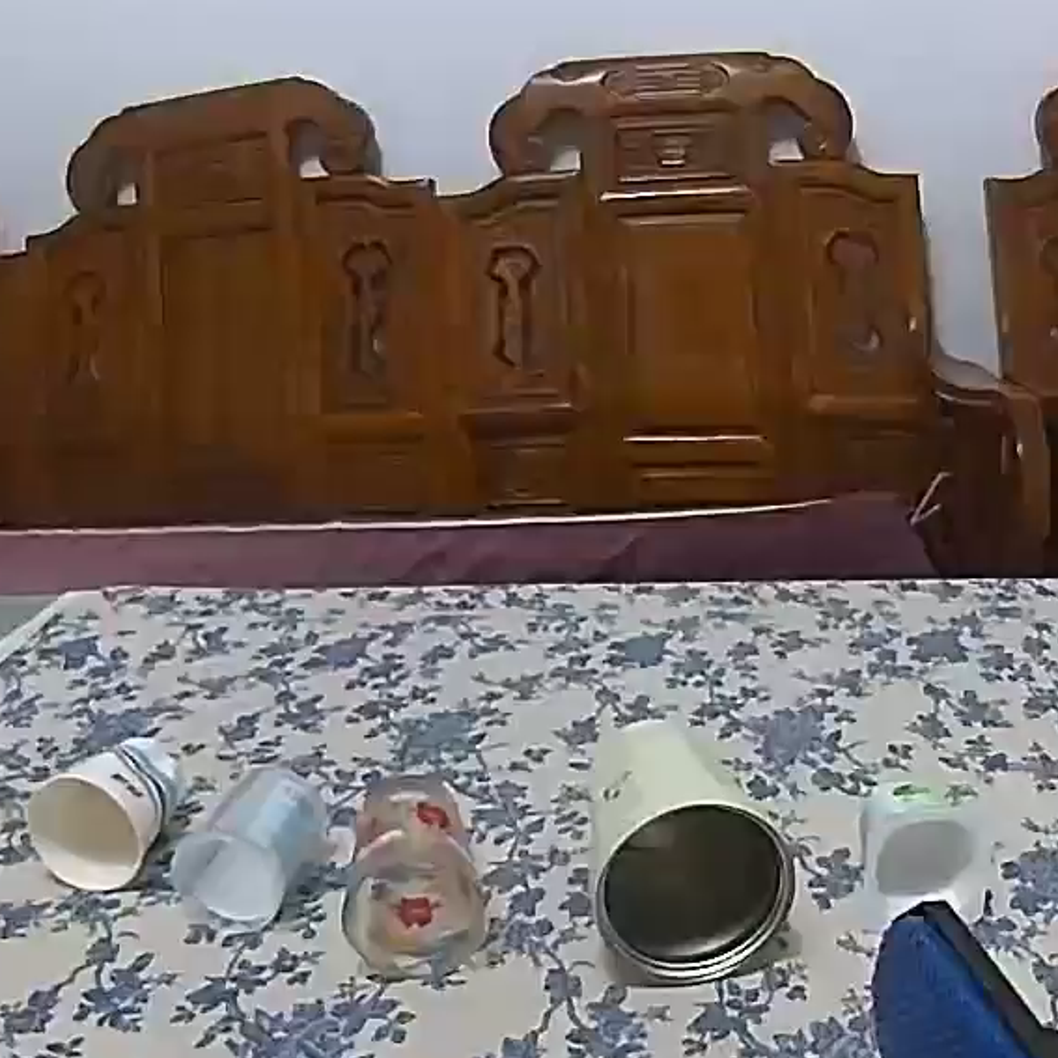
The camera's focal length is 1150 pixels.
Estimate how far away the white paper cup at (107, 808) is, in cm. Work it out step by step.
Real size ≈ 6.5 cm
Opposite edges: (80, 762), (142, 866)
Apparent size = sqrt((142 - 80)^2 + (866 - 762)^2) = 121 px
Distance from the camera = focal length * real size / apparent size = 1150 * 6.5 / 121 = 61.8 cm
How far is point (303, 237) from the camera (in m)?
1.690
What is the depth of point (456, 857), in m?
0.524
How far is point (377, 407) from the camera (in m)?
1.691
